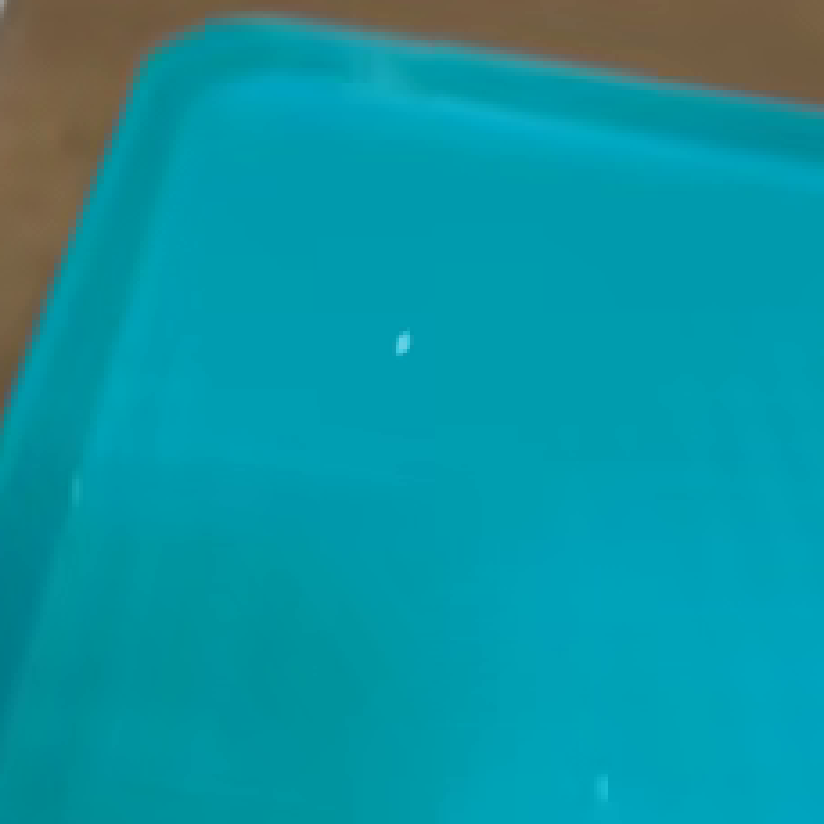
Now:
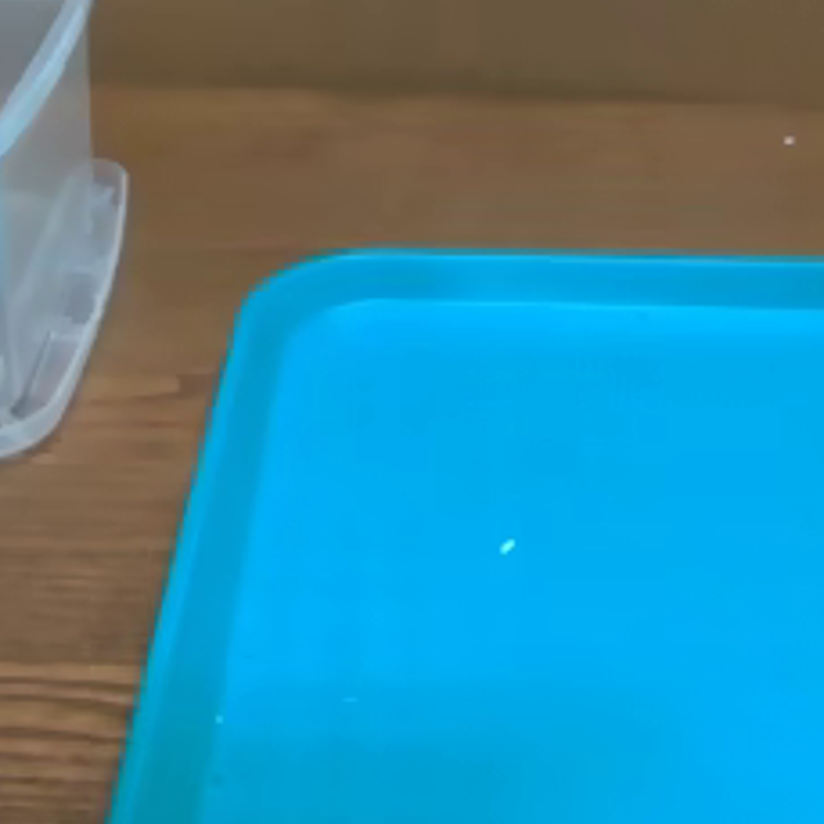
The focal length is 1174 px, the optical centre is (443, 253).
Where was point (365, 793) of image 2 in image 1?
[224, 577]
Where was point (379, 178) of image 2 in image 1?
out of view
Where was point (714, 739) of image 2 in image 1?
[590, 560]
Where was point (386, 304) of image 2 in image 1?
[298, 84]
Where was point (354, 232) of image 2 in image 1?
[270, 5]
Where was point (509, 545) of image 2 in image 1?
[401, 345]
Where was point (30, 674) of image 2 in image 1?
out of view
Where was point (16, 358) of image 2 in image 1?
out of view
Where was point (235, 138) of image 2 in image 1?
out of view
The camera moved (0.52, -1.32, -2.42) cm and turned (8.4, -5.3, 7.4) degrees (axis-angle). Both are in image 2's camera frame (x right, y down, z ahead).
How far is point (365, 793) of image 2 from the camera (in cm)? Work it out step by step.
In image 1: (224, 577)
Lens distortion: small
Without the rotation = (224, 577) rotated by (-8.4, 5.3, -7.4) degrees = (382, 786)
Disparity in x = 382 - 365 = 17 px
Pixels from centre = 382 - 443 = -61 px
Depth = (focal length · move right - pixels from centre · move ahead) / disparity = (1174 · 0.52 - (-61) · (-2.42)) / 17 = (610.48 - 147.62) / 17 = 462.86 / 17 = 27.2 cm
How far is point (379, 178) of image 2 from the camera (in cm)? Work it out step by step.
In image 1: out of view, so can't triangulate
Depth ≈ 53.7 cm
